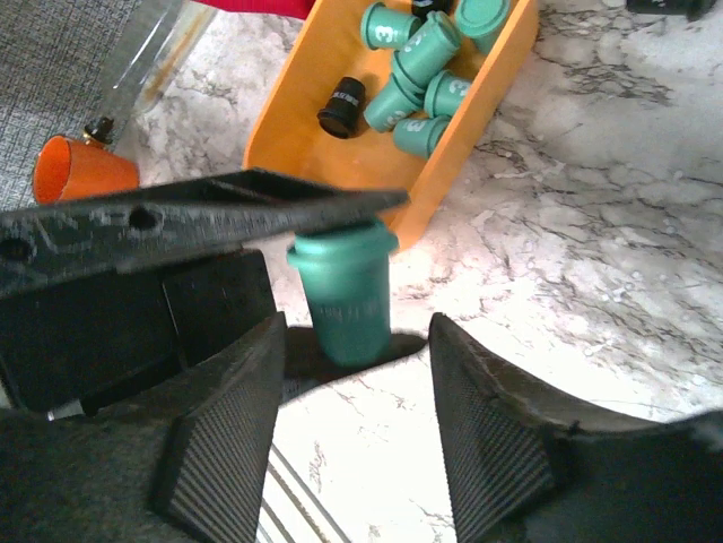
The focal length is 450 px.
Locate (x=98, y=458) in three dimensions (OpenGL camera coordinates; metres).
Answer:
(-0.028, -0.020, -0.047)

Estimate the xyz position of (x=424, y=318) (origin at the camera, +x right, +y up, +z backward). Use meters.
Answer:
(0.045, -0.034, -0.338)

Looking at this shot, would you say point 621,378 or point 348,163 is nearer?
point 621,378

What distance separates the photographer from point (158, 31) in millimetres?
552

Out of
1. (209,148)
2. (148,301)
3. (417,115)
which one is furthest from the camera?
(209,148)

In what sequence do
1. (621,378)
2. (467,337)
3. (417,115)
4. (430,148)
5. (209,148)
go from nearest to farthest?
(467,337) < (621,378) < (430,148) < (417,115) < (209,148)

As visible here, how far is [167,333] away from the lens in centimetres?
16.1

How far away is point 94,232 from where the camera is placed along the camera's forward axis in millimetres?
123

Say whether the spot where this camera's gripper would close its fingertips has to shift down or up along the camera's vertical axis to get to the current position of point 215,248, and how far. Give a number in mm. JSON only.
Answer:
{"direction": "up", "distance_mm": 26}

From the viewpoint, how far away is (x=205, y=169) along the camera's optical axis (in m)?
0.491

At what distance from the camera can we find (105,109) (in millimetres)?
580

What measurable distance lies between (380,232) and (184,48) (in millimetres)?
530

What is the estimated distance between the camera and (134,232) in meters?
0.127

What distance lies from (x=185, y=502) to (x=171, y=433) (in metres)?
0.014

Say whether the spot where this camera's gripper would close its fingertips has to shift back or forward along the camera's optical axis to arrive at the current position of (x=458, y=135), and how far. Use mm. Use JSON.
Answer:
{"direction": "forward", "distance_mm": 133}

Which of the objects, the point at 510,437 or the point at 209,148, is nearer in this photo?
the point at 510,437

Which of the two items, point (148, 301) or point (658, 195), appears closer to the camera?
point (148, 301)

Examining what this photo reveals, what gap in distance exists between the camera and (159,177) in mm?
535

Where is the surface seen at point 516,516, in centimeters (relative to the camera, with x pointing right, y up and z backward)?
(2.4, -3.8, -6.9)

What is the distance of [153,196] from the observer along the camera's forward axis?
14.3 centimetres

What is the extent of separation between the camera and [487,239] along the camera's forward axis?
320mm

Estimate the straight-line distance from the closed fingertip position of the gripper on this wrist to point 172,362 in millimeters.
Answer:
69

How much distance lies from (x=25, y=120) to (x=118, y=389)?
1.940ft

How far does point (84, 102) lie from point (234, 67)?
0.846 ft

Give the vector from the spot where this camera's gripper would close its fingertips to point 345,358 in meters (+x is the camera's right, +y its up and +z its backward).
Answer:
(-0.001, -0.009, 0.005)

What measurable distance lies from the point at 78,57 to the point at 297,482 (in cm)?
58.0

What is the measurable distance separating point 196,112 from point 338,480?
42.4 cm
